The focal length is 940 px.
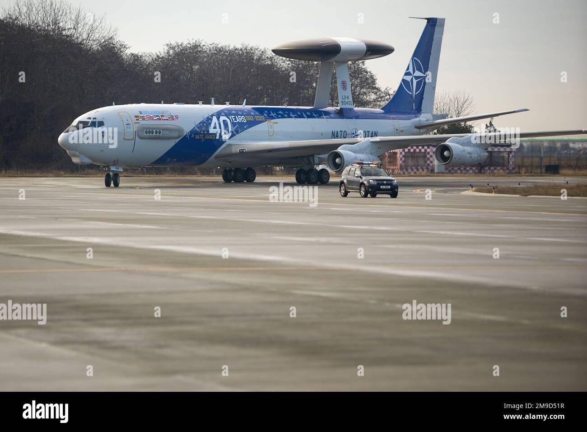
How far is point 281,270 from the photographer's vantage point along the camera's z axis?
15.1 meters

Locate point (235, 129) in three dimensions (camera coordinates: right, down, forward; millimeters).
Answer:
(-3506, -5225, 56531)

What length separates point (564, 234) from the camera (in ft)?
74.7

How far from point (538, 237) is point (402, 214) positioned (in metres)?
8.82

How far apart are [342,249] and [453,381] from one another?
10941mm

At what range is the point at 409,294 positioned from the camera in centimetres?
1244

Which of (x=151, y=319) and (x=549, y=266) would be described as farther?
(x=549, y=266)

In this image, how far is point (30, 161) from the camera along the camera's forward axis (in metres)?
77.9

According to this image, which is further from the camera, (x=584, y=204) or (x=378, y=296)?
(x=584, y=204)

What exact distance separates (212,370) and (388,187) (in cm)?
3439

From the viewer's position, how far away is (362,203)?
36844 millimetres

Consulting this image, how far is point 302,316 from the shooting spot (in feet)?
35.2

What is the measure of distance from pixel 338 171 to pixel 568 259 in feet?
122

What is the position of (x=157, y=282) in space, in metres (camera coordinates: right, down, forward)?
(-1.97, 0.96, 13.58)

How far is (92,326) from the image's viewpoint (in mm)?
10016

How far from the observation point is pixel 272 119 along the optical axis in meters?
59.3

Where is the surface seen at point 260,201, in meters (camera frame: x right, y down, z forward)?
(-1.35, -0.60, 38.00)

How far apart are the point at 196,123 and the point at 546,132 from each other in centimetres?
2045

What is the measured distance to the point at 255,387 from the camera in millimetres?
7453

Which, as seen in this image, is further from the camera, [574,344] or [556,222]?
[556,222]

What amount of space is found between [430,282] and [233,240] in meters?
7.74
